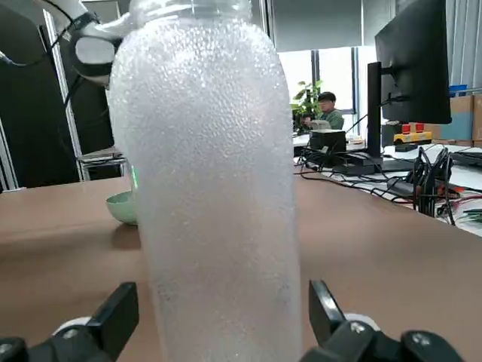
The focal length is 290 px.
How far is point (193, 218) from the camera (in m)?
0.124
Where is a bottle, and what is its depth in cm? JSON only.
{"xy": [218, 188], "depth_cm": 12.1}
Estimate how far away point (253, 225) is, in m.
0.127
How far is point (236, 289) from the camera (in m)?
0.133
